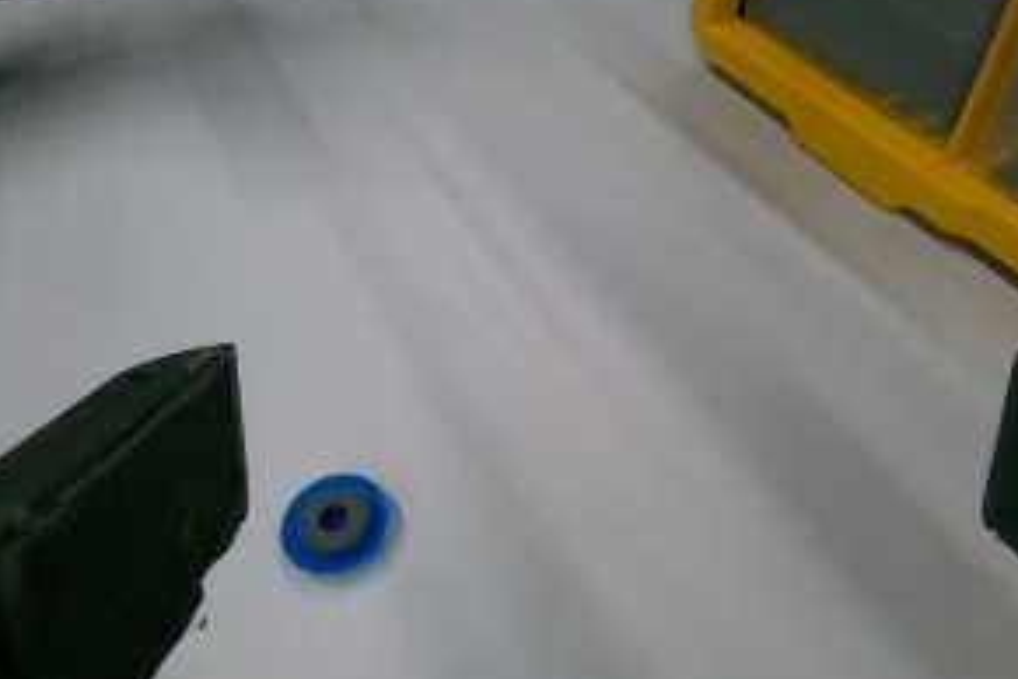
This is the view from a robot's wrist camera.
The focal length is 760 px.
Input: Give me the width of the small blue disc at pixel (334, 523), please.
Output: 2.8 centimetres
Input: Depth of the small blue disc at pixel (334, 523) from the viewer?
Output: 20.7 centimetres
